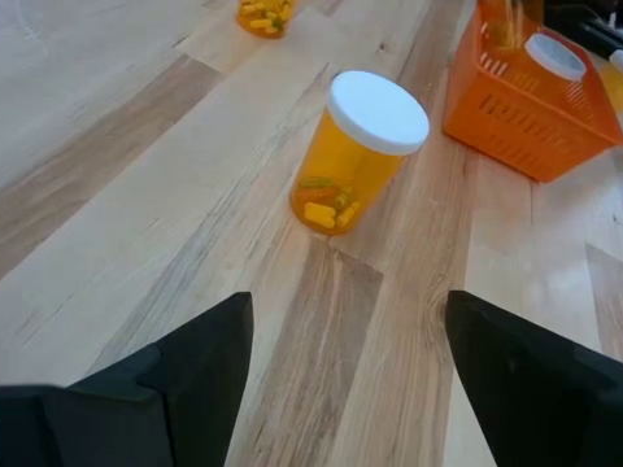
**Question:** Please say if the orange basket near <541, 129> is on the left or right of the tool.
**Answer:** right

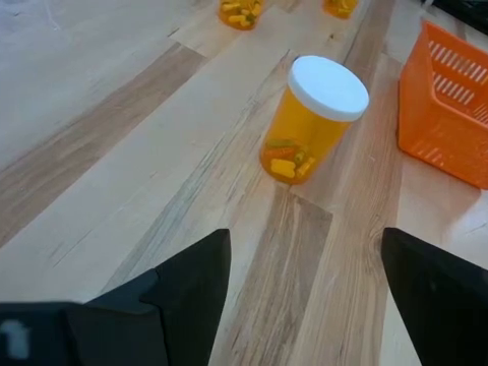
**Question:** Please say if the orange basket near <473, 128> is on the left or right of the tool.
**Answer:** right

